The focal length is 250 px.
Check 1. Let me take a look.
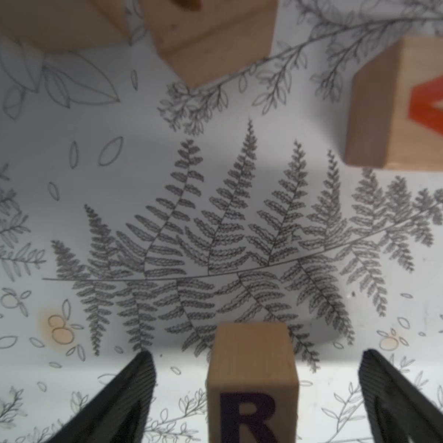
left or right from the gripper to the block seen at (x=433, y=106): right
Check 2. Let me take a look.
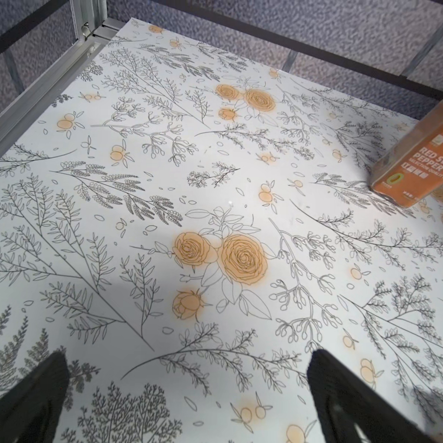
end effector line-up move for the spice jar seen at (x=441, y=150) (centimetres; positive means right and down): +20.9, -4.4
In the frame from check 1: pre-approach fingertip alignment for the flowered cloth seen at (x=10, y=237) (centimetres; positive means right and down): -9.4, -3.9
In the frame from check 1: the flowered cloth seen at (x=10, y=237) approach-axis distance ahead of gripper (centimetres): 2.1
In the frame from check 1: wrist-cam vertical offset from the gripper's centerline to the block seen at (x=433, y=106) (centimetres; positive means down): -8.4
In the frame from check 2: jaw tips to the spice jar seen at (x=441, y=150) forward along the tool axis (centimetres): 14.2
